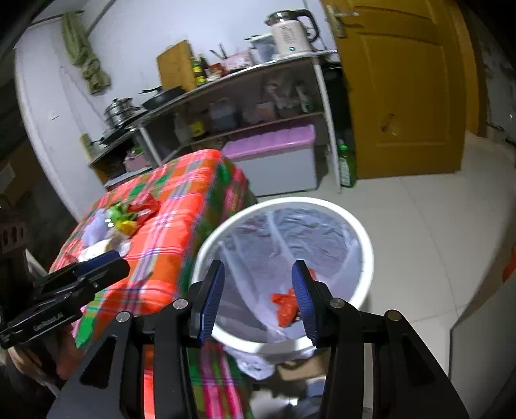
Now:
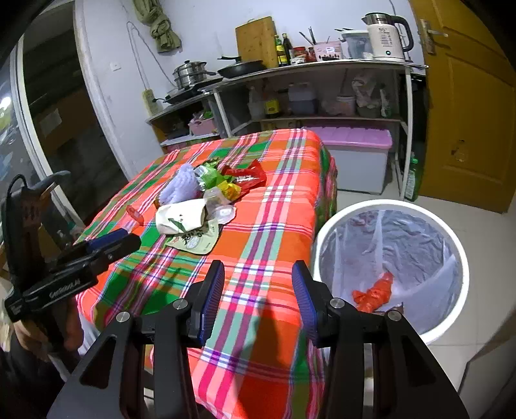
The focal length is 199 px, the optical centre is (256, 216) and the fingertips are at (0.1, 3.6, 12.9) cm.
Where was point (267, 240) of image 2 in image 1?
[147, 264]
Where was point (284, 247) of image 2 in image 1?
[157, 268]
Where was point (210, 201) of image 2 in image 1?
[116, 239]
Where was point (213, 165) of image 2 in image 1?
[117, 206]
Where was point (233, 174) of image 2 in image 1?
[135, 210]
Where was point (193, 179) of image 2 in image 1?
[103, 222]
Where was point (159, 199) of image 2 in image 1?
[84, 243]
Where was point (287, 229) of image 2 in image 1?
[162, 252]
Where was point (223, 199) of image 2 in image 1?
[124, 235]
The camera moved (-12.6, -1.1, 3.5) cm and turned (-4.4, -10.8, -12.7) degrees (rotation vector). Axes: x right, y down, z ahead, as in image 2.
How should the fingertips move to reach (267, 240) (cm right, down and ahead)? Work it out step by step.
Match in image 1: (147, 264)
Lens distortion: too large to triangulate
Depth ≈ 23.2 cm
Right of the camera = (x - centre x) * depth / focal length = (267 - 256) * 23.2 / 199 = 1.3 cm
Down from the camera = (y - centre y) * depth / focal length = (240 - 216) * 23.2 / 199 = 2.8 cm
Offset = (right, down, depth) - fingertips = (1.3, 2.8, 23.2) - (0.1, 3.6, 12.9) = (1.2, -0.8, 10.3) cm
Would the fingertips close on that exact spot? no
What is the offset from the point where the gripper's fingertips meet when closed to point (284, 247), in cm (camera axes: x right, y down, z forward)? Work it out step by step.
Match in image 1: (157, 268)
Lens distortion: too large to triangulate
Depth ≈ 21.7 cm
Right of the camera = (x - centre x) * depth / focal length = (284 - 256) * 21.7 / 199 = 3.1 cm
Down from the camera = (y - centre y) * depth / focal length = (247 - 216) * 21.7 / 199 = 3.4 cm
Offset = (right, down, depth) - fingertips = (3.1, 3.4, 21.7) - (0.1, 3.6, 12.9) = (3.0, -0.2, 8.8) cm
Would the fingertips close on that exact spot? no
